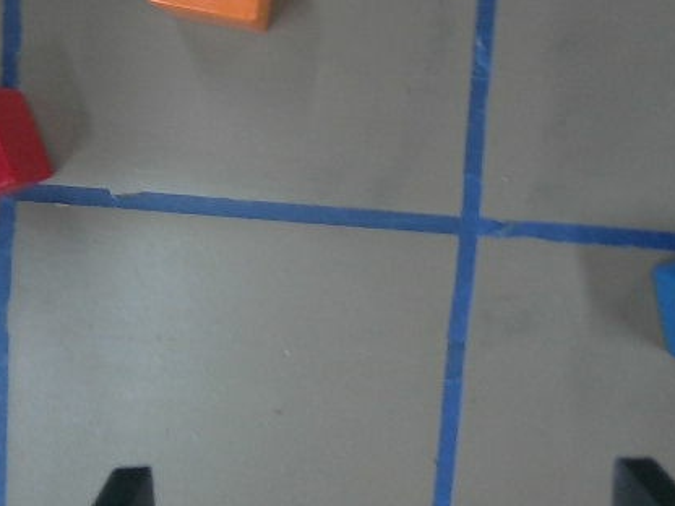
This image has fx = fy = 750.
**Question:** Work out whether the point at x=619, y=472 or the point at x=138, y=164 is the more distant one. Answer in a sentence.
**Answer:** Given the point at x=619, y=472 and the point at x=138, y=164, the farther one from the lens is the point at x=138, y=164.

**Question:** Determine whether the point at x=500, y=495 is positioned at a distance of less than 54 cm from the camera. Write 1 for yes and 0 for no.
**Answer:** 1

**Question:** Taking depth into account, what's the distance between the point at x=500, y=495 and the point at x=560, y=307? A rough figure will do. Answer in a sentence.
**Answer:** distance from the point at x=500, y=495 to the point at x=560, y=307 is roughly 11 cm

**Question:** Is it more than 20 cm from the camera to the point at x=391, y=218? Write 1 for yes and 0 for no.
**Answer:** 1

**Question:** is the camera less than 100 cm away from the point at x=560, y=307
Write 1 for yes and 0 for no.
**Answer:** 1

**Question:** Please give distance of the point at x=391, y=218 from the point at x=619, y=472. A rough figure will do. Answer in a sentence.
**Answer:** As the crow flies, the point at x=391, y=218 to the point at x=619, y=472 is 26 cm.

